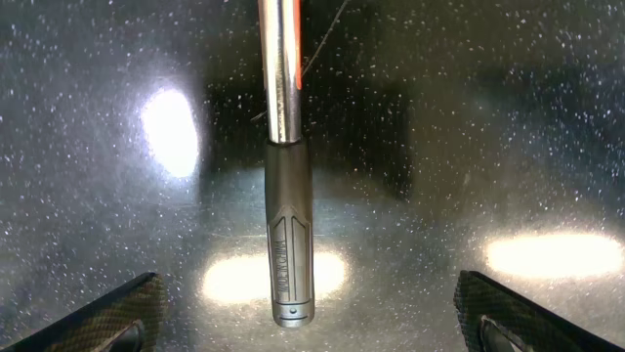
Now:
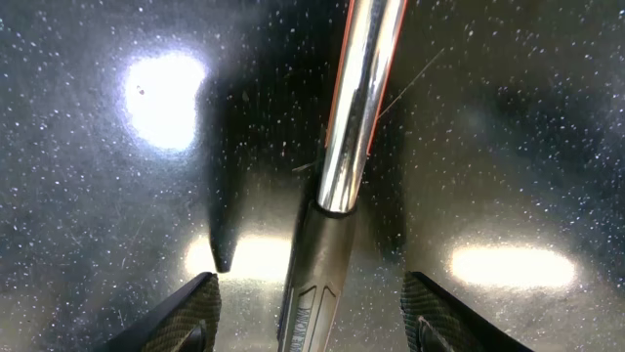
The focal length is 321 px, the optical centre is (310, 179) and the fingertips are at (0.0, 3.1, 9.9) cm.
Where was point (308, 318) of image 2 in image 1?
[285, 251]
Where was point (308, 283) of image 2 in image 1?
[277, 215]
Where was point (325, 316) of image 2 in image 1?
[301, 249]
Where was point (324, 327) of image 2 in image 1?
[303, 258]
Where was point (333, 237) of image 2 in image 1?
[287, 163]
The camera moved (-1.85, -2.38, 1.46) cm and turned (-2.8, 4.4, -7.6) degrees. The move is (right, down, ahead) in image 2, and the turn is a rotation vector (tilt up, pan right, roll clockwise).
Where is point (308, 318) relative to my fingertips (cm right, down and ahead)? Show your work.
In image 1: (285, 251)
Lens distortion: small
With the camera's turn undone = (285, 251) rotated by (2.8, -4.4, 7.6) degrees = (252, 230)
Shift in y = 230 - 318 = -88 px
Pixels from centre = 230 - 179 = 51 px
Depth = (focal length * move down - pixels from centre * move ahead) / shift = (321 * (-2.38) - 51 * 1.46) / (-88) = (-763.98 - 74.46) / (-88) = -838.44 / (-88) = 9.5 cm
Right of the camera = (x - centre x) * depth / focal length = (308 - 310) * 9.5 / 321 = -0.1 cm
Down from the camera = (y - centre y) * depth / focal length = (318 - 179) * 9.5 / 321 = 4.1 cm
From the fingertips = (right, down, depth) - fingertips = (-0.1, 4.1, 9.5) - (0.0, 3.1, 9.9) = (-0.1, 1.0, -0.4) cm
Would closing now pinch that exact spot? yes
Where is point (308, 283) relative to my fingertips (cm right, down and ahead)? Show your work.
In image 1: (277, 215)
Lens distortion: small
With the camera's turn undone = (277, 215) rotated by (2.8, -4.4, 7.6) degrees = (249, 193)
Shift in y = 193 - 283 = -90 px
Pixels from centre = 193 - 179 = 14 px
Depth = (focal length * move down - pixels from centre * move ahead) / shift = (321 * (-2.38) - 14 * 1.46) / (-90) = (-763.98 - 20.44) / (-90) = -784.42 / (-90) = 8.7 cm
Right of the camera = (x - centre x) * depth / focal length = (308 - 310) * 8.7 / 321 = -0.1 cm
Down from the camera = (y - centre y) * depth / focal length = (283 - 179) * 8.7 / 321 = 2.8 cm
From the fingertips = (right, down, depth) - fingertips = (-0.1, 2.8, 8.7) - (0.0, 3.1, 9.9) = (-0.1, -0.3, -1.2) cm
Would closing now pinch that exact spot? yes
